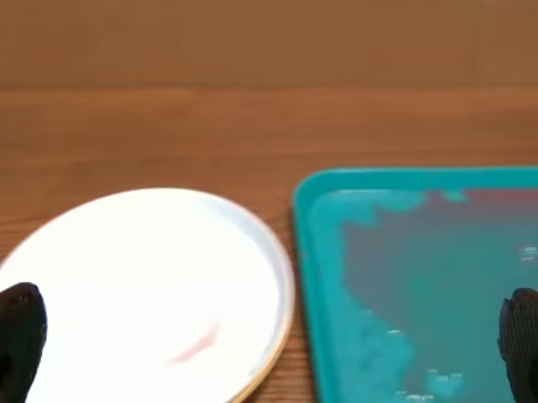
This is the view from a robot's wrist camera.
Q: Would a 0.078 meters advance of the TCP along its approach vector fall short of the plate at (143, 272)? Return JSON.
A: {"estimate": true}
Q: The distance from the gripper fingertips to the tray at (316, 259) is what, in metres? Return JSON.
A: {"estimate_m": 0.251}
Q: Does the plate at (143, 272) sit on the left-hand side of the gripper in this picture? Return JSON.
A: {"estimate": true}
